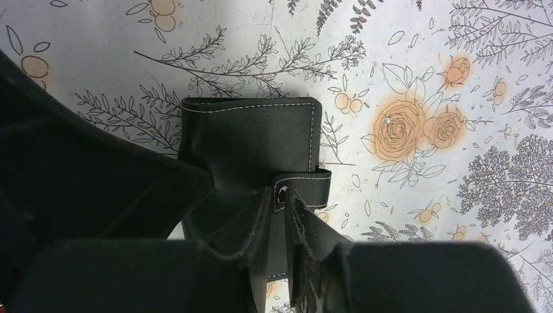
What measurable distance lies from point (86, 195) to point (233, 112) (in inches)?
2.68

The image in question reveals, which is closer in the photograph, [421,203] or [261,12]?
[261,12]

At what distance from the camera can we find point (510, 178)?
0.235 meters

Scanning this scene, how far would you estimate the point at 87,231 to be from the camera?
88 millimetres

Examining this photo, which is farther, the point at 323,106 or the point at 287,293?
the point at 287,293

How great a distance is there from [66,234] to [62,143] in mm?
28

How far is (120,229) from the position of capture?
0.099 m

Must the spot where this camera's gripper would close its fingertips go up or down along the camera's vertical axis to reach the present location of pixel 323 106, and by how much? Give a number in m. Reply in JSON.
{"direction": "up", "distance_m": 0.050}

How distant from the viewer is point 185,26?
5.24 inches

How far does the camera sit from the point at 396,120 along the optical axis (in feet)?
0.604

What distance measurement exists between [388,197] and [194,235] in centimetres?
13.4

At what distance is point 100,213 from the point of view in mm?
92

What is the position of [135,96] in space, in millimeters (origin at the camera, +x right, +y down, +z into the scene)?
(-69, -30, 135)

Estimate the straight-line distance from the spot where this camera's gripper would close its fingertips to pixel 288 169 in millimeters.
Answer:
15

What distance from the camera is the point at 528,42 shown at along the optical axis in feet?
0.651

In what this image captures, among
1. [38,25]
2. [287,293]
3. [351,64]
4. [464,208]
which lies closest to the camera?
[38,25]

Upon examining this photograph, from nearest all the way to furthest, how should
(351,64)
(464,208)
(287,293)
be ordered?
(351,64) → (287,293) → (464,208)

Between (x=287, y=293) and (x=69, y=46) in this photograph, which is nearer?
(x=69, y=46)

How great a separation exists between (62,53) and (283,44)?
0.335ft

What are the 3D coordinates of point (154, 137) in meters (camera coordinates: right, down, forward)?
(-0.064, -0.011, 0.143)

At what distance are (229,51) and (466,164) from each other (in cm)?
19.3

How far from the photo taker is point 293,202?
0.125m

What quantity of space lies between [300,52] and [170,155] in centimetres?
8.9

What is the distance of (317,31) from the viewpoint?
15.2cm

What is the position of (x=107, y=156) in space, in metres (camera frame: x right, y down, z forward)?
(-0.055, -0.001, 0.090)

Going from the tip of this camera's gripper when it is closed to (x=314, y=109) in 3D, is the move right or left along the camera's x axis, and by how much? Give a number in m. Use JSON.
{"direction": "right", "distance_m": 0.019}

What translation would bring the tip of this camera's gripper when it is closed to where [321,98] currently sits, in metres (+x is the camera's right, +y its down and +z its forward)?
(0.026, -0.054, 0.015)
